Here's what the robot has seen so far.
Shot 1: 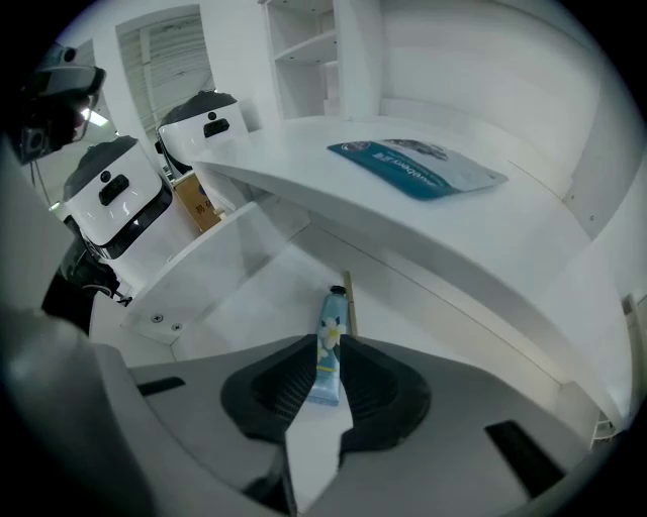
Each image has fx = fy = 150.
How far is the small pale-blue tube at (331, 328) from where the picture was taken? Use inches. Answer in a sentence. Along the camera's viewing axis, the small pale-blue tube at (331, 328) is 5.3 in out.
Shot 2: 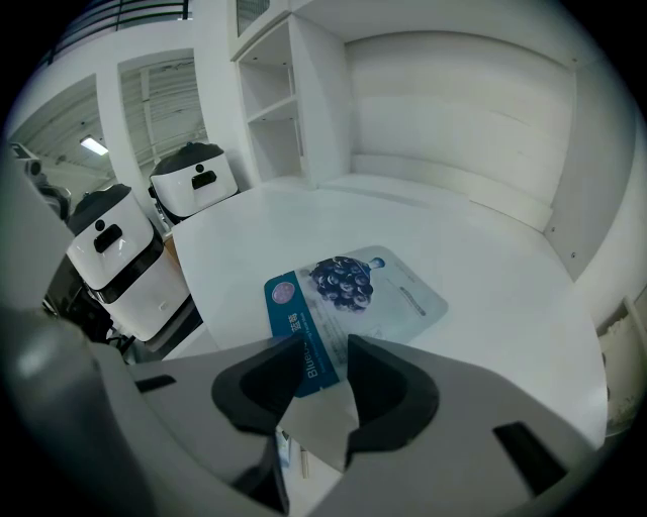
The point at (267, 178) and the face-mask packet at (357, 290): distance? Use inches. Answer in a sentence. The Euclidean distance from the point at (267, 178) to the face-mask packet at (357, 290) measures 24.0 in.
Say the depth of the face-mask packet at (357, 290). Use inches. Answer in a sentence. Relative to the camera, the face-mask packet at (357, 290) sits at a depth of 5.5 in.
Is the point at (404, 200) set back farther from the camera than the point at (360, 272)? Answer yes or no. yes
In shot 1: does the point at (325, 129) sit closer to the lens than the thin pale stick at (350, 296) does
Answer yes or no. no
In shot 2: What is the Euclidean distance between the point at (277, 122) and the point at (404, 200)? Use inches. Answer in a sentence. As the crow flies, the point at (277, 122) to the point at (404, 200) is 22.2 in.
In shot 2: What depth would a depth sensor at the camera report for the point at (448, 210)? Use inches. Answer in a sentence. The camera depth at the point at (448, 210) is 10.5 in.
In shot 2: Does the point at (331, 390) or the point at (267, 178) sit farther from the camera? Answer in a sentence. Comparing the point at (331, 390) with the point at (267, 178), the object at greater depth is the point at (267, 178).
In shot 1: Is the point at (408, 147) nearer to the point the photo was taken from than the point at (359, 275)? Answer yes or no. yes
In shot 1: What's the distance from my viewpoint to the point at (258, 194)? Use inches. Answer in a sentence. The distance from the camera to the point at (258, 194) is 6.9 in.
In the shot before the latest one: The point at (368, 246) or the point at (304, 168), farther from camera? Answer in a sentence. Given the point at (368, 246) and the point at (304, 168), the farther one from the lens is the point at (368, 246).
